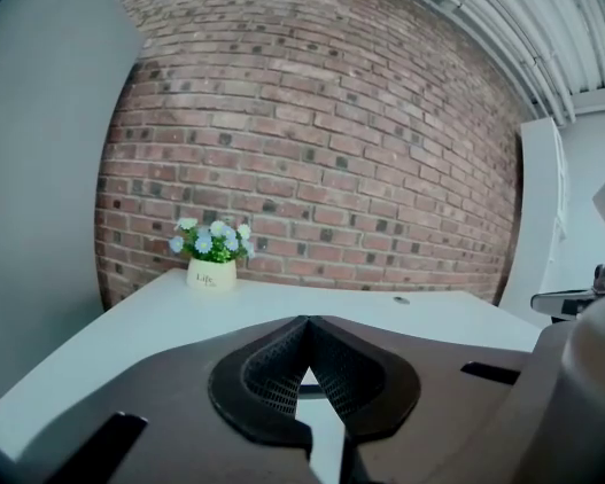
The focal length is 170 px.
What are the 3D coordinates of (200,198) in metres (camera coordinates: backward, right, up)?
(-0.466, -0.304, 0.125)

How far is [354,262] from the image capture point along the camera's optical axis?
577 mm

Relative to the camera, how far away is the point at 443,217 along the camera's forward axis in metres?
0.605

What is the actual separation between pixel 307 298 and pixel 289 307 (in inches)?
2.93

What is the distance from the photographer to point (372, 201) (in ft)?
1.789

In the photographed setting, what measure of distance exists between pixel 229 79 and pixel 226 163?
28.7cm

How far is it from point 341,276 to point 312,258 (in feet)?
0.403

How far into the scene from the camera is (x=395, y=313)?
17.40 inches

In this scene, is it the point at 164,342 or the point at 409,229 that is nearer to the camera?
the point at 164,342

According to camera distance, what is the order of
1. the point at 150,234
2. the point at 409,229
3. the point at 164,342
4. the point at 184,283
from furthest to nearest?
the point at 409,229 → the point at 150,234 → the point at 184,283 → the point at 164,342

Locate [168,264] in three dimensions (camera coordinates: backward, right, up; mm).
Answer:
(-484, -434, -78)

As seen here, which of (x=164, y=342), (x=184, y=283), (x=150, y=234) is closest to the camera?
(x=164, y=342)

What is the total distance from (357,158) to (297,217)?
27.1 centimetres

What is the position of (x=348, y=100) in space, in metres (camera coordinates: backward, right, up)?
(-0.462, 0.152, 0.467)

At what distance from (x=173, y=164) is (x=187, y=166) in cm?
4.9

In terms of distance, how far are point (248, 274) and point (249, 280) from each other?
0.028m

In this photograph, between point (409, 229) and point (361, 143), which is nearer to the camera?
point (361, 143)

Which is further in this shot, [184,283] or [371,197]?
[371,197]

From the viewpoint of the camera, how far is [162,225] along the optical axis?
460mm

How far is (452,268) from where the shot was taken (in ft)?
2.194

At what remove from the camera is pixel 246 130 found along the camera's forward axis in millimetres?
444

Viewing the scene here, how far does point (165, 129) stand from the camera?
1.312 feet

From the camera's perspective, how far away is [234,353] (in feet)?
0.213
